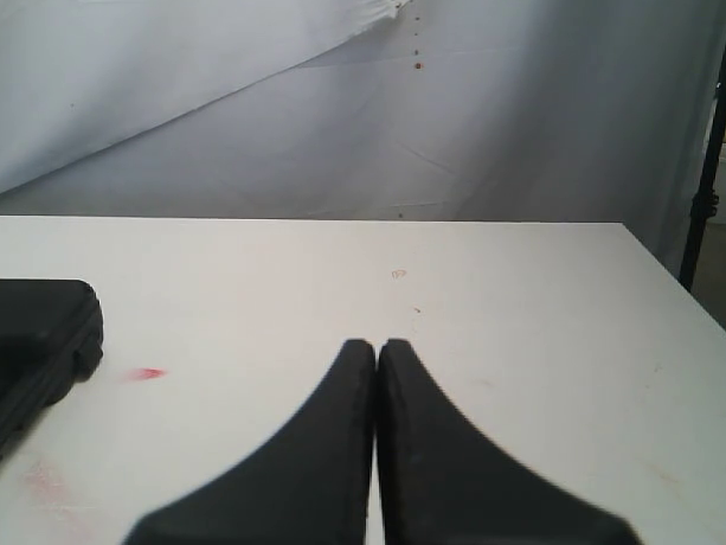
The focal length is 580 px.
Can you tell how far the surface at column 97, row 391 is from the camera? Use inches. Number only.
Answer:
17.0
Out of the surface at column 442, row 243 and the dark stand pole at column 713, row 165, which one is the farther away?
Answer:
dark stand pole at column 713, row 165
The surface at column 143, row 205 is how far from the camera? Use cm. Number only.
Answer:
100.3
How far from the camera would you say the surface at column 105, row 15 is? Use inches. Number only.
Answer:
33.6
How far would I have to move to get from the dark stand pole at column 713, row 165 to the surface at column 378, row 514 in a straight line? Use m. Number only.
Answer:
0.843
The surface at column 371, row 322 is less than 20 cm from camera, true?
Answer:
No.
